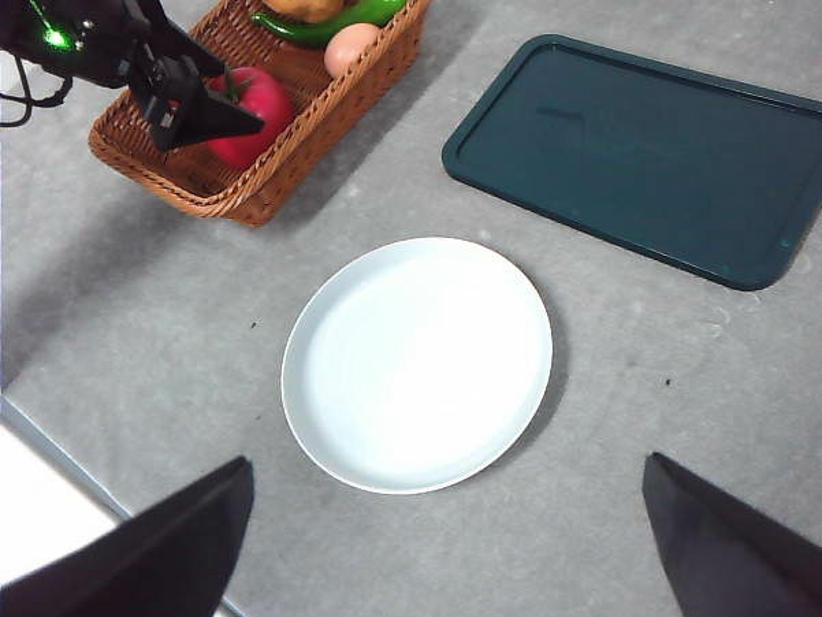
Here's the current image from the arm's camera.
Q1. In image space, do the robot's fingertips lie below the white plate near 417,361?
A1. yes

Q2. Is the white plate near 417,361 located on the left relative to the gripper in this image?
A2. yes

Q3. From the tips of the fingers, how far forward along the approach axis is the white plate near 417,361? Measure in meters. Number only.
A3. 0.279

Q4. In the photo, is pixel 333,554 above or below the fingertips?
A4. below

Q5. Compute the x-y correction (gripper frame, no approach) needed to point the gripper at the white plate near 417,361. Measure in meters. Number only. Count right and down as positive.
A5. [-0.021, 0.102]

